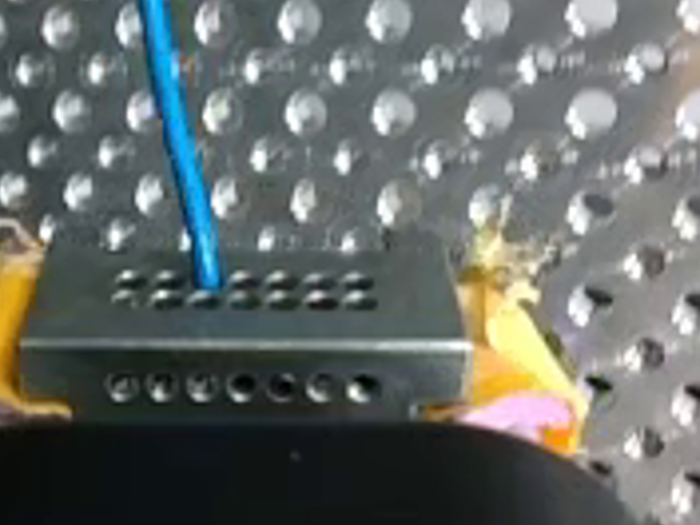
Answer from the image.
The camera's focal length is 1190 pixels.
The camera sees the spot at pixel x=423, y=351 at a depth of 109mm.
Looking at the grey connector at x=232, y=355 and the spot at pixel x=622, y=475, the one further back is the spot at pixel x=622, y=475.
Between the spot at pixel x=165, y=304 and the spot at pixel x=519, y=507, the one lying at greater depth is the spot at pixel x=165, y=304.
